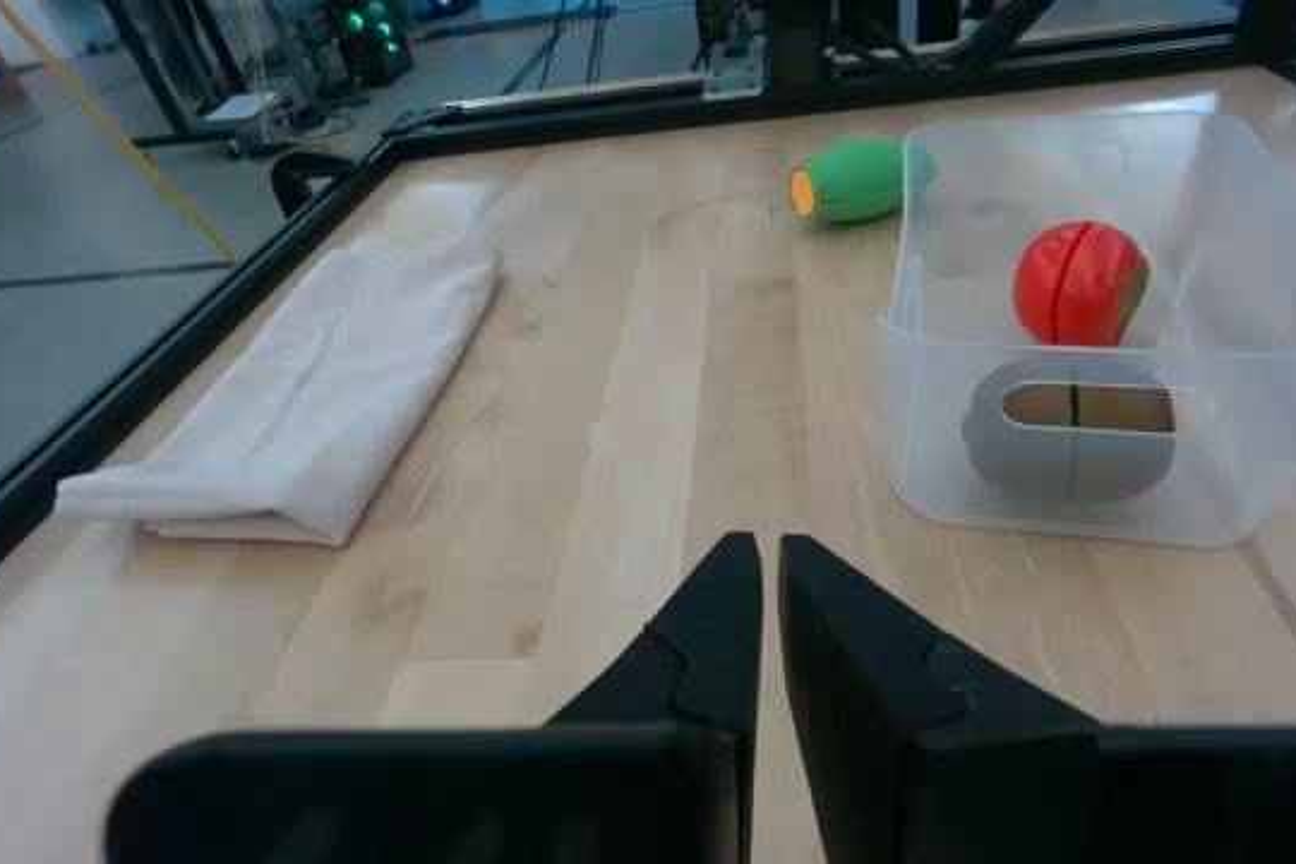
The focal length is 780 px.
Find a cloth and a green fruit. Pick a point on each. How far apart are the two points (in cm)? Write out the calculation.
Cloth: pixel (267, 469), depth: about 33.1 cm
Green fruit: pixel (848, 181), depth: about 44.8 cm
Difference across the image: about 31.5 cm
Depth difference = 44.8 - 33.1 = 11.7 cm
Straight-line distance = sqrt(difference across the image^2 + depth difference^2) = sqrt(31.5^2 + 11.7^2) = 33.6 cm
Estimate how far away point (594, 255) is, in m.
0.489
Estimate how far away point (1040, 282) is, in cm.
31.8
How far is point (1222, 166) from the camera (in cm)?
32.0
